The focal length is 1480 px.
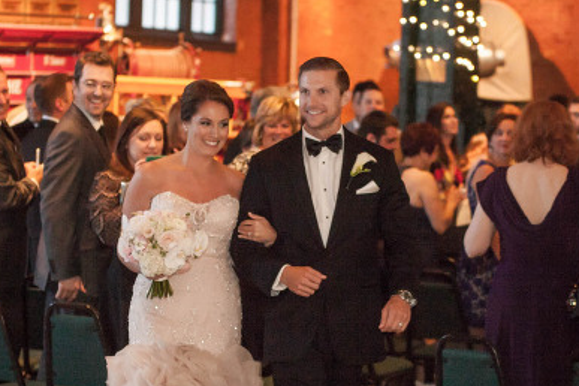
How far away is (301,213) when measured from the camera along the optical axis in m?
5.34

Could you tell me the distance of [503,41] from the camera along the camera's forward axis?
21581 millimetres

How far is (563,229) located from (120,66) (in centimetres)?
1121

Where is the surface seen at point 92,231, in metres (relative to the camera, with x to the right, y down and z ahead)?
(-0.96, 0.19, 7.18)

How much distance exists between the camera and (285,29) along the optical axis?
21.6m

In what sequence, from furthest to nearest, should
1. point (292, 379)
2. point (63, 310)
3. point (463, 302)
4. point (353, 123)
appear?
point (353, 123), point (463, 302), point (63, 310), point (292, 379)

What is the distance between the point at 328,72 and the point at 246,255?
0.75 m

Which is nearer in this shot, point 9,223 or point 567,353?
point 567,353

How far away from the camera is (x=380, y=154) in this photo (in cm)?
546

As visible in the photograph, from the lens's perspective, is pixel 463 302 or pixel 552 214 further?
pixel 463 302

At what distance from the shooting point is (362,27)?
907 inches

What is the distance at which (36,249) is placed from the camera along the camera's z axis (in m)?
8.20

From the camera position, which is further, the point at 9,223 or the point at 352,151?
the point at 9,223

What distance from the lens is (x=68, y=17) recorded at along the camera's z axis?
49.5ft

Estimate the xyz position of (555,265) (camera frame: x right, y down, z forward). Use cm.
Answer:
(109, 30, 601)

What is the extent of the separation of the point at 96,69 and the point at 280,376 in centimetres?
261

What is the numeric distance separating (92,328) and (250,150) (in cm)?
177

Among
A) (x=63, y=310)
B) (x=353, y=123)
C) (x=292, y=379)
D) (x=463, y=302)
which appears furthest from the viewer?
(x=353, y=123)

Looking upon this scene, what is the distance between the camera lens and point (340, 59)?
72.6ft

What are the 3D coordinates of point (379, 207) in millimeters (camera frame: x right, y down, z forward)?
(330, 52, 5427)

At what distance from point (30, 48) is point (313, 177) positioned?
9.84 meters

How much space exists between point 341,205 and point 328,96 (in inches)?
15.6

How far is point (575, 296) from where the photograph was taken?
19.9 ft
